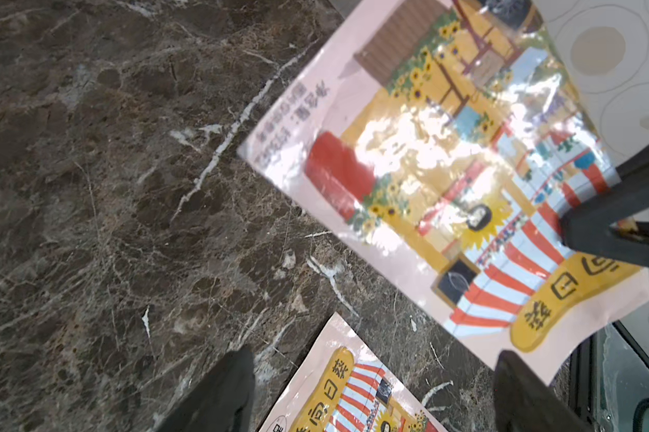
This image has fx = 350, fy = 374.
would 0.22 metres of forward travel leave the gripper short of the marigold packet located at (348, 427)
no
What's the horizontal offset of the marigold packet located at (348, 427) from the tool tip in this view? (in meters) Leave out the unit. Count left as positive.
0.016
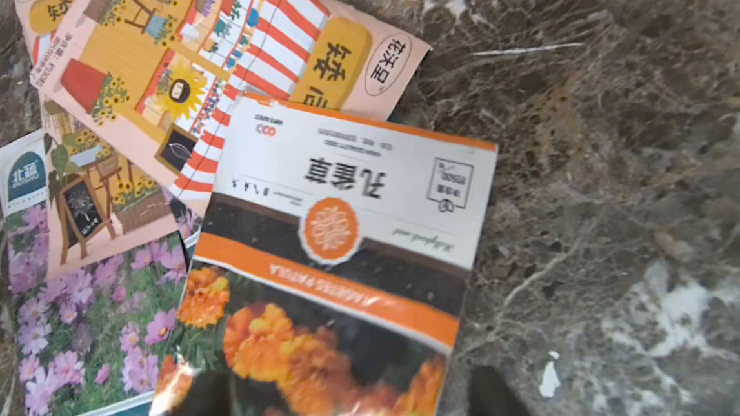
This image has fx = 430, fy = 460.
would 0.15 metres of forward travel leave the gripper short of the marigold packet located at (344, 221)
no
What's the horizontal offset of the marigold packet located at (344, 221) from the tool tip in this view? (in meters) Leave out the unit. Positive means left.
0.003
